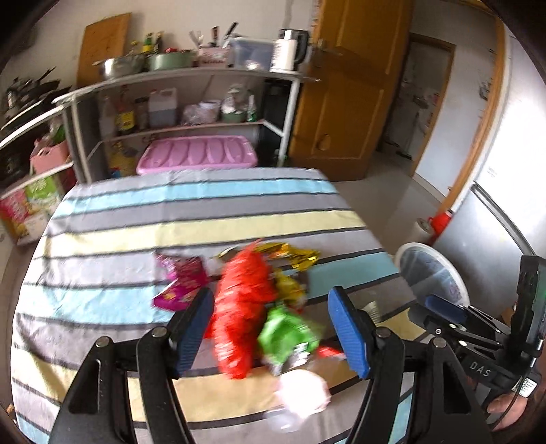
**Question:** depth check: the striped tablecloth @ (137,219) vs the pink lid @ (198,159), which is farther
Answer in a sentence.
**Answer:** Depth comparison of the striped tablecloth @ (137,219) and the pink lid @ (198,159): the farther is the pink lid.

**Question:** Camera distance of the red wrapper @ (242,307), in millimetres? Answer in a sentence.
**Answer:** In this image, the depth of the red wrapper @ (242,307) is roughly 159 millimetres.

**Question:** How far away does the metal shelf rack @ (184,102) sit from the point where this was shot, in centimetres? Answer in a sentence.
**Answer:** The metal shelf rack @ (184,102) has a depth from the camera of 98.9 centimetres.

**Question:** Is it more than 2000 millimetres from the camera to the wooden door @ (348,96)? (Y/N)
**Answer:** N.

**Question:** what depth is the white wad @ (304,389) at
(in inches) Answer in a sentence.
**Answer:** From where the picture was taken, the white wad @ (304,389) is about 5.2 inches away.

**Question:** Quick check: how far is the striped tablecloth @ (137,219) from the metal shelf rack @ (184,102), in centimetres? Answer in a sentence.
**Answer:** The distance of the striped tablecloth @ (137,219) from the metal shelf rack @ (184,102) is about 108.1 centimetres.

